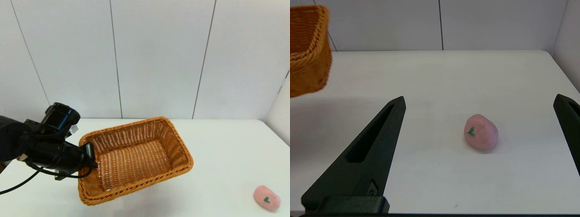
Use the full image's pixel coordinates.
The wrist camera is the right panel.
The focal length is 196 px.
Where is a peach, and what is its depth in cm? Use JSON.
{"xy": [480, 131], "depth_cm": 33.2}
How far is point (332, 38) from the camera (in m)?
0.719
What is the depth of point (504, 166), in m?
0.326
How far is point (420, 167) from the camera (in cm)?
33.1
